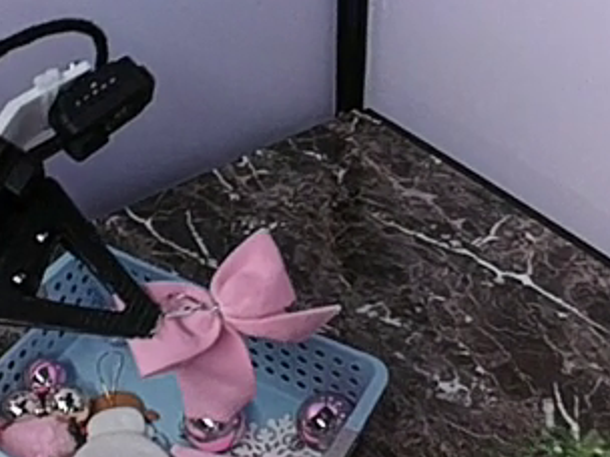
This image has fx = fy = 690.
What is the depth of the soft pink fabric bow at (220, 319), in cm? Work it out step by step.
Physical size ≈ 7.7 cm
Edges: (171, 369), (282, 258)
Size in pixels = √((282 − 171)² + (369 − 258)²) = 157 px
Depth = focal length × physical size / size in pixels = 690 × 7.7 / 157 = 33.8 cm
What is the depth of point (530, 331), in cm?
59.8
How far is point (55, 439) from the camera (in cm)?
46.6
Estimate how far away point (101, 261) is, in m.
0.298
